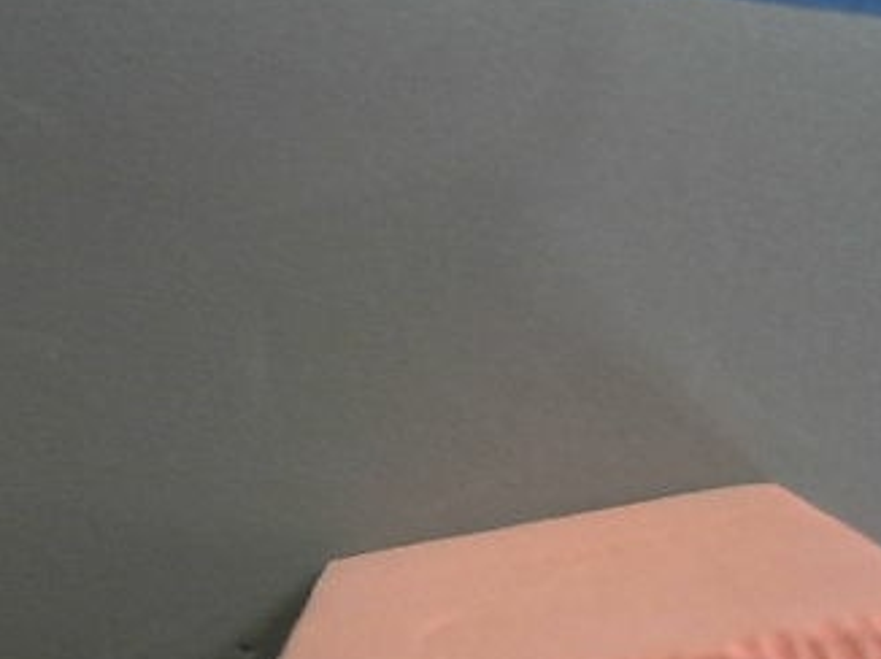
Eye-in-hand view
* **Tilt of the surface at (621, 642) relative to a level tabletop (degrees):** 89
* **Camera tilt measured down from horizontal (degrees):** 88
